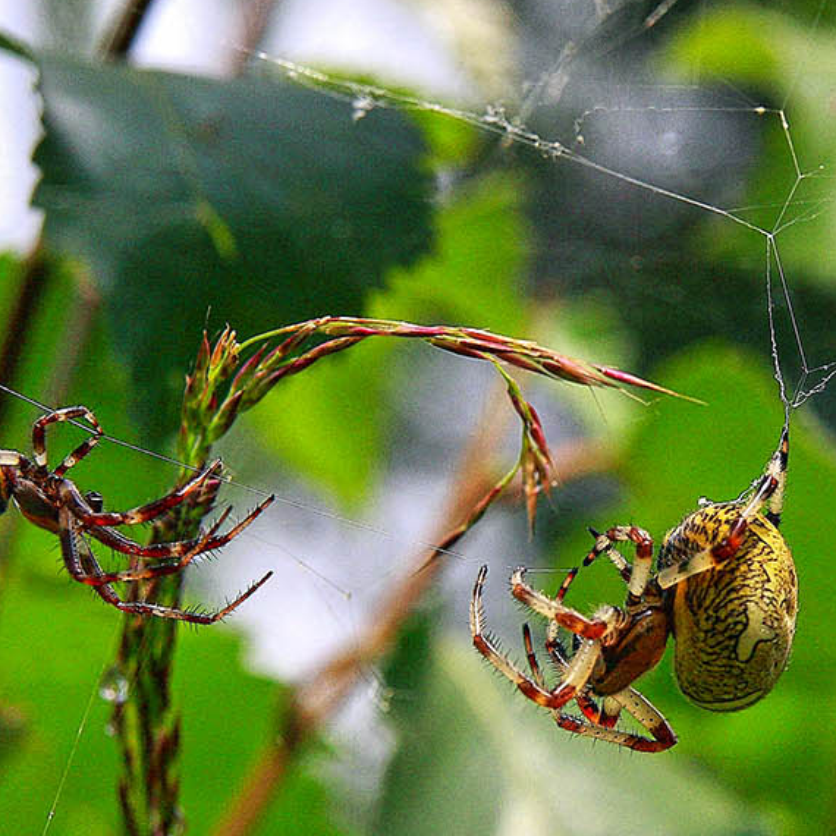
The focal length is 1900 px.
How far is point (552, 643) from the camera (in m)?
0.099
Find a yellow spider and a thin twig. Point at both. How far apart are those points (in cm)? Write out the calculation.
Yellow spider: at (657, 607), depth ≈ 9.1 cm
Thin twig: at (308, 725), depth ≈ 13.7 cm
Difference across the image ≈ 2.6 cm
Depth difference = 13.7 - 9.1 = 4.6 cm
Distance = √(difference across the image² + depth difference²) = √(2.6² + 4.6²) = 5.3 cm
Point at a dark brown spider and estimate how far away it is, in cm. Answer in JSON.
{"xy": [84, 508], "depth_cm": 8.6}
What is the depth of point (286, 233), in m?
0.091
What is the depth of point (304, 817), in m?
0.141
